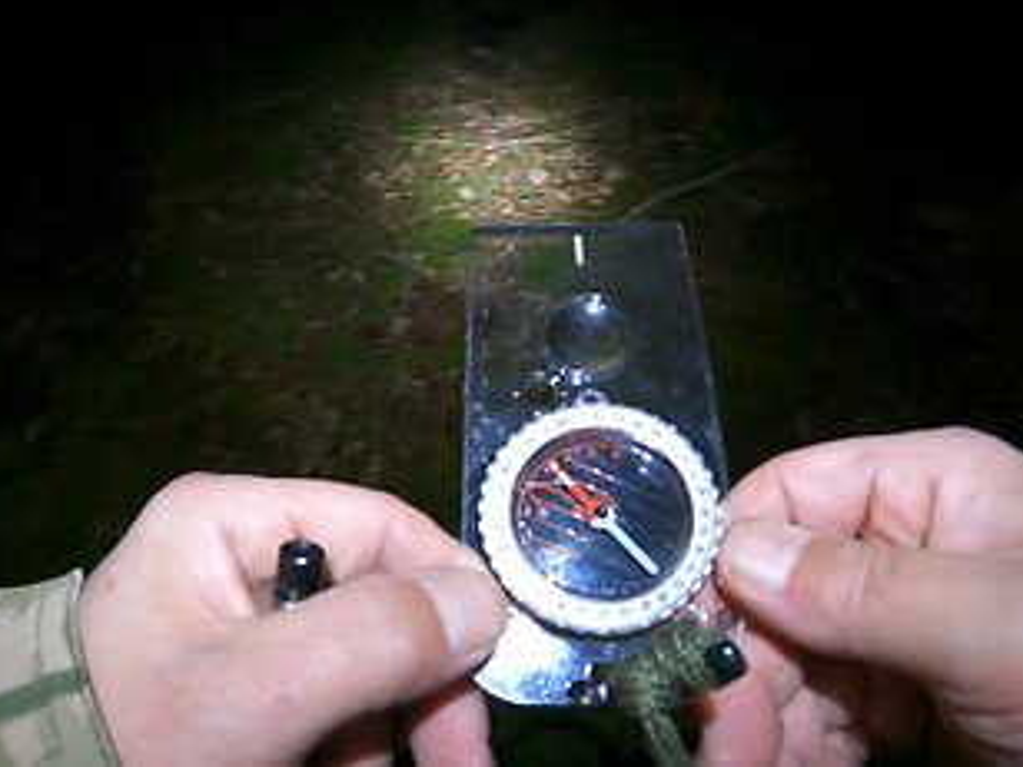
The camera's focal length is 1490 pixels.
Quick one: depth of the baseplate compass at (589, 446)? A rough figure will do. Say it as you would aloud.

Three hundred fifty-eight millimetres.

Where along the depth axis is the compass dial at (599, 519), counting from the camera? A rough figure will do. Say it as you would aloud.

Three hundred forty-nine millimetres.

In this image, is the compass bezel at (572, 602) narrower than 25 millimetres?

No.

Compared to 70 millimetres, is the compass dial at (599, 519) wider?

No.

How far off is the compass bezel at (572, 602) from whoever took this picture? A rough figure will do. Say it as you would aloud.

Three hundred forty-one millimetres.

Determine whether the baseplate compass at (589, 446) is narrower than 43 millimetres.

No.

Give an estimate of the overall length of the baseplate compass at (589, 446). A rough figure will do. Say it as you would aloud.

One hundred fourteen millimetres.

